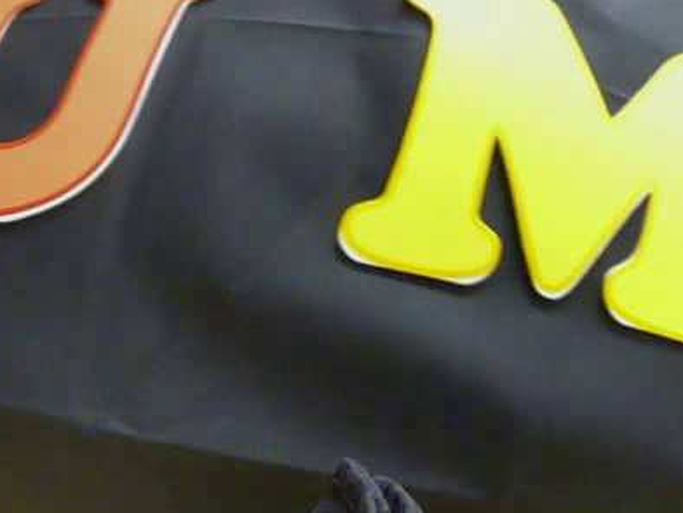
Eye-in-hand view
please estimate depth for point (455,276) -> Approximately 0.39 m.
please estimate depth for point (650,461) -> Approximately 0.39 m.
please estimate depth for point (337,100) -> Approximately 0.42 m.
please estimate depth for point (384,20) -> Approximately 0.43 m.
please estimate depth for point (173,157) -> Approximately 0.40 m.
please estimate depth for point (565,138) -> Approximately 0.42 m.
